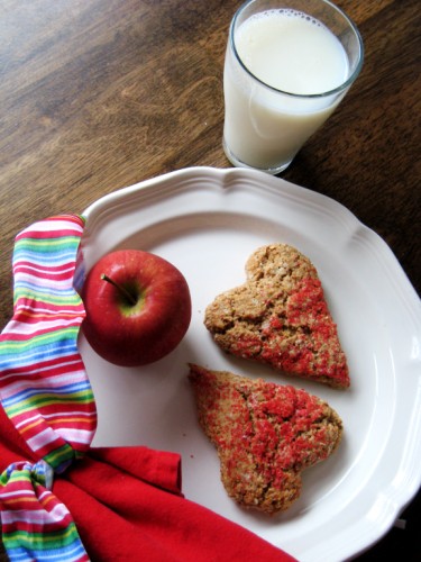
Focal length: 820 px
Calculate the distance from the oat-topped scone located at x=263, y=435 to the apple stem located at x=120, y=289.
Approximately 12.5 cm.

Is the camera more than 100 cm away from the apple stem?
No.

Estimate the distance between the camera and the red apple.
Approximately 48.2 cm.

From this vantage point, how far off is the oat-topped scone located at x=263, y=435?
Approximately 49.8 cm.

